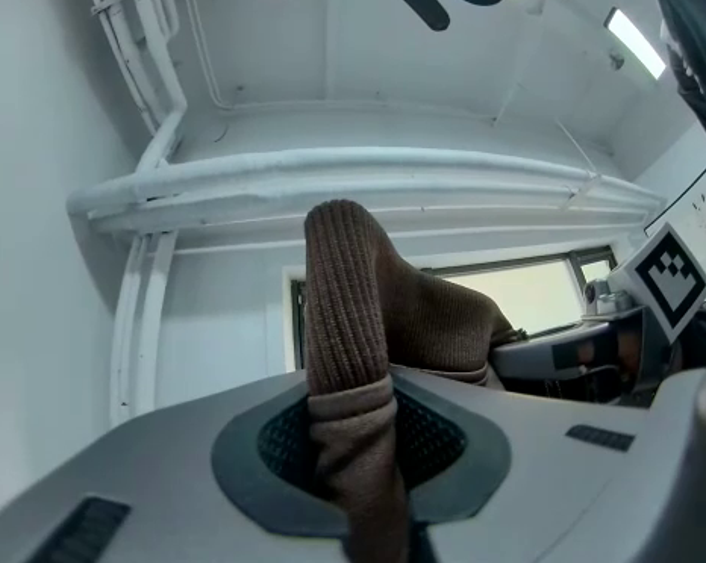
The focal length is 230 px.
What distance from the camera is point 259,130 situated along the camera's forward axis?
4.667 feet

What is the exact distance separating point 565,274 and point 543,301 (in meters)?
0.51

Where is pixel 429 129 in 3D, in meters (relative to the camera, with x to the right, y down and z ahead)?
(0.631, -1.238, 1.577)

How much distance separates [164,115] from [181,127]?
0.45m

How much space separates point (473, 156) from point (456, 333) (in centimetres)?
110.0

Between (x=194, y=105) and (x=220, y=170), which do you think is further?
(x=194, y=105)

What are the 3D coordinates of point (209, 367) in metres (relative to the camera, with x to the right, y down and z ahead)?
(-0.733, 0.453, 1.048)

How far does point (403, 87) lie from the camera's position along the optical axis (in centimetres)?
155.7

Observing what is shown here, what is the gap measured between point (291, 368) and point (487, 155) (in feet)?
4.90

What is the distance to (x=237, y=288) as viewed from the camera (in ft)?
3.89

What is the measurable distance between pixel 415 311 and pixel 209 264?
55.26 inches

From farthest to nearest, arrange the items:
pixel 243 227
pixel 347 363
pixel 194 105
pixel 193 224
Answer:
pixel 194 105, pixel 243 227, pixel 193 224, pixel 347 363

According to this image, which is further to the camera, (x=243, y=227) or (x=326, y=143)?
(x=326, y=143)

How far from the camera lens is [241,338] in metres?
1.11

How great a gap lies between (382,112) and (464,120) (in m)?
0.80

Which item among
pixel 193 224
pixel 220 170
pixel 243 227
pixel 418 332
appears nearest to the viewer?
pixel 418 332

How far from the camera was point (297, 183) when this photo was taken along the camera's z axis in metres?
1.00

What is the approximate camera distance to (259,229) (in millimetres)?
1282

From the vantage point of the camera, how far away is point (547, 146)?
1.73 m

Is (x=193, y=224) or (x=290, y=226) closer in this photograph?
(x=193, y=224)

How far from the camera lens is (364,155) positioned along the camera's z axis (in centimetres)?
83.8

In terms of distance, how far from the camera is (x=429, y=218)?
4.626ft

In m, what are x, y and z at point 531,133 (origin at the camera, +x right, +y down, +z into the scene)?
(1.914, -1.537, 1.767)
